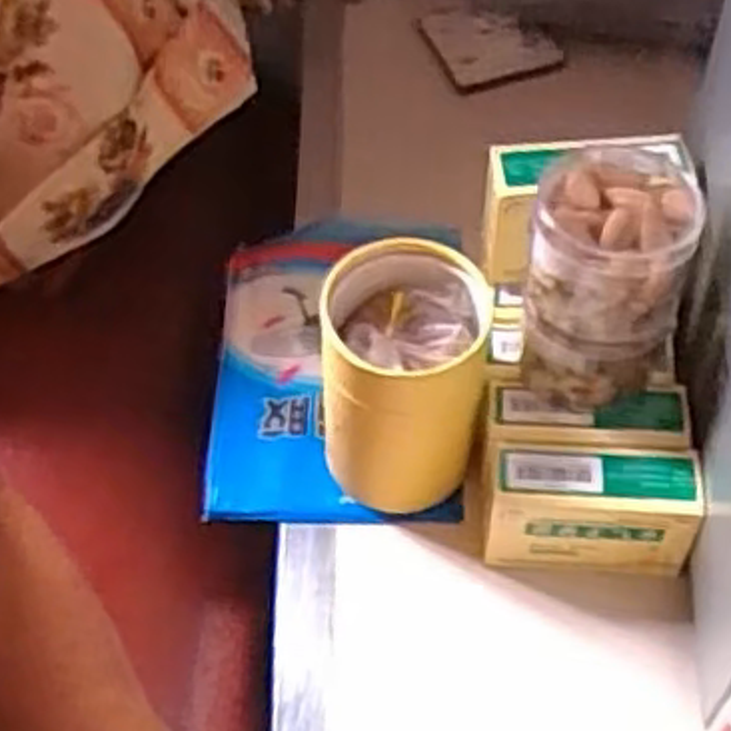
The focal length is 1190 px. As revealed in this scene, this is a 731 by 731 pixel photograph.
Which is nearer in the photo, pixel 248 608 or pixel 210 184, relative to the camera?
pixel 248 608

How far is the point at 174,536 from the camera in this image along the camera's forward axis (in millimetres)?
700

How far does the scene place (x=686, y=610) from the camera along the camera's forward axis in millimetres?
645

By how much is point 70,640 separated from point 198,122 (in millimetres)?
431

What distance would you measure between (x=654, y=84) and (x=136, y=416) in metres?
0.47

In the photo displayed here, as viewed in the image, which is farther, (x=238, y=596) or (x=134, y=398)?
(x=134, y=398)

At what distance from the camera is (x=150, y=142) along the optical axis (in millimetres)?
716

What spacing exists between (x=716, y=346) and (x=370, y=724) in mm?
269

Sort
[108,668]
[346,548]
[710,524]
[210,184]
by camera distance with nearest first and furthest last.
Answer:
[108,668] < [710,524] < [346,548] < [210,184]

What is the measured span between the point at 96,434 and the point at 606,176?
1.140 ft

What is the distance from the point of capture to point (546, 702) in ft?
1.98

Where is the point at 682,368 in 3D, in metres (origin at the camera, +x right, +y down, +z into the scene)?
(0.167, 0.002, 0.621)

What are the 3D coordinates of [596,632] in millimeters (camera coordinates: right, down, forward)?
(121, 140, 612)

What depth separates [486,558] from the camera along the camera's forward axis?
62.8 cm

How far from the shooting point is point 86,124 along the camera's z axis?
694mm

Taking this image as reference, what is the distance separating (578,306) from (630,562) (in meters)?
0.15

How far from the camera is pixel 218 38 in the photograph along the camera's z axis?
71.5 cm

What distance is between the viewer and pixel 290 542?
2.167 ft

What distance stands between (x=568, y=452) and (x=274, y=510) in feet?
0.55

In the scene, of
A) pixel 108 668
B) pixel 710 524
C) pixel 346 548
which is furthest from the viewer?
pixel 346 548

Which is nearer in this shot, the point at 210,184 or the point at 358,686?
the point at 358,686

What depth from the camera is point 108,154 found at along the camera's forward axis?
684 mm

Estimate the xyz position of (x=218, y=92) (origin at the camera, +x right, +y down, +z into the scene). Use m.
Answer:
(-0.087, -0.162, 0.720)
